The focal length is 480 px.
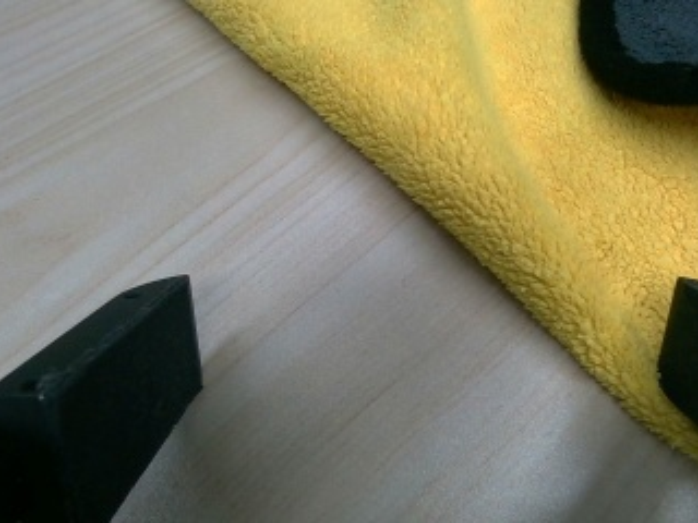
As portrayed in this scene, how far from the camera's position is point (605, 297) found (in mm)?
96

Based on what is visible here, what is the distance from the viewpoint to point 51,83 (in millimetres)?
142

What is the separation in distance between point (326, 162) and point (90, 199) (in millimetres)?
59

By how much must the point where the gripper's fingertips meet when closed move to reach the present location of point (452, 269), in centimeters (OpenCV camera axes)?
(0.6, -0.6, -0.4)

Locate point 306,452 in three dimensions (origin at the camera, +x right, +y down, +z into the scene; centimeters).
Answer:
(-0.8, 3.7, 9.3)

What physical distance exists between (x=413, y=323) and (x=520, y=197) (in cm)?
3.8

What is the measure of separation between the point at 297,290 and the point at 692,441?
3.40 inches

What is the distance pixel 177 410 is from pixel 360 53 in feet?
0.318

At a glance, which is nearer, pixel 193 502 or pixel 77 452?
pixel 77 452

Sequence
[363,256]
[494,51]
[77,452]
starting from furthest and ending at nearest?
[494,51] → [363,256] → [77,452]

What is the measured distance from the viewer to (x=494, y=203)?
0.104 m

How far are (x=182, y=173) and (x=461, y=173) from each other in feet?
0.231

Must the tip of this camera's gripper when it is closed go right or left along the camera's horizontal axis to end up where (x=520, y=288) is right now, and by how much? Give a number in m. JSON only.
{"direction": "right", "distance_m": 0.019}

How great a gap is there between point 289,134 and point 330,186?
2.1 cm

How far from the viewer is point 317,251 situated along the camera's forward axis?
0.112m

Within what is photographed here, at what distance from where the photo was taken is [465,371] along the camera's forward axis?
9.8 centimetres

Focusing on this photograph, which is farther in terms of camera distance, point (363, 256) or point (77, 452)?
point (363, 256)

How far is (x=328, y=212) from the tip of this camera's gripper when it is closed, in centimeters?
3.1

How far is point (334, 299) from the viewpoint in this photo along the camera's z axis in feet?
0.350

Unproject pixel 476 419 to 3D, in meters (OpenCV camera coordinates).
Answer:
(0.026, 0.032, 0.093)

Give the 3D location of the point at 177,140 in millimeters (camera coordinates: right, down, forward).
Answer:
(-45, -32, 130)

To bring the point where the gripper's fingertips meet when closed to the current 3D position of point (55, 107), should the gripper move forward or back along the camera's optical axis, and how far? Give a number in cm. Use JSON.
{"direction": "forward", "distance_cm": 2.5}

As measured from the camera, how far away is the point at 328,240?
0.114m

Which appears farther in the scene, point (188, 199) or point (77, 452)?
point (188, 199)

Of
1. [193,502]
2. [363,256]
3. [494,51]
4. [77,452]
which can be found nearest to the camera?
[77,452]

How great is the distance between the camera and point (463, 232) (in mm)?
107

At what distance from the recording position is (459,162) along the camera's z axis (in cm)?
10.9
